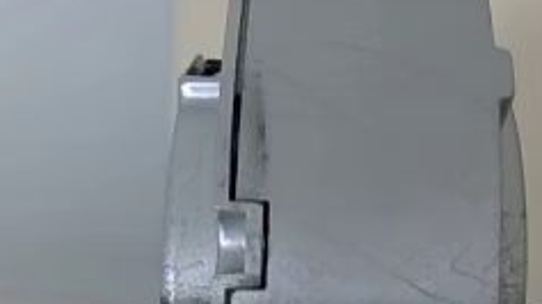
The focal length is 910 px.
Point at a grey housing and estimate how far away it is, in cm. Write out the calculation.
Pixel: (344, 248)
Opposite edges: (166, 275), (523, 288)
Apparent size = √((523 - 166)² + (288 - 275)²) = 357 px
True size ≈ 3.6 cm
Depth = focal length · true size / apparent size = 910 · 3.6 / 357 = 9.2 cm
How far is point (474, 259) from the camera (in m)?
0.088
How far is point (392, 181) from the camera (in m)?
0.091
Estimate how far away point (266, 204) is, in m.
0.090
